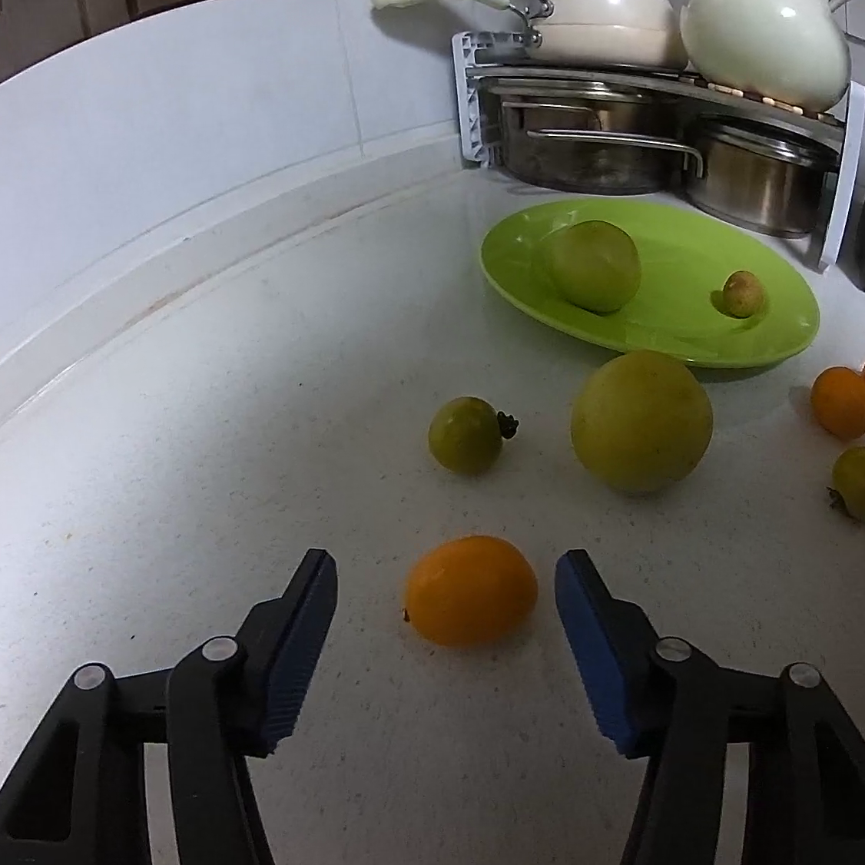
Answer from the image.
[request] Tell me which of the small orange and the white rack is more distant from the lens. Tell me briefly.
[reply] The white rack is further away.
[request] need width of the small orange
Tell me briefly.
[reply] Looks like 0.039m.
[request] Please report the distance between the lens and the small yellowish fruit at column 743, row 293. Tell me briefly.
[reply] I'd estimate 0.221m.
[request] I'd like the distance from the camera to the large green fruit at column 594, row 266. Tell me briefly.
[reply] Depth: 0.217m.
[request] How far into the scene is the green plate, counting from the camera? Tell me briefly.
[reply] Somewhere near 0.229m.
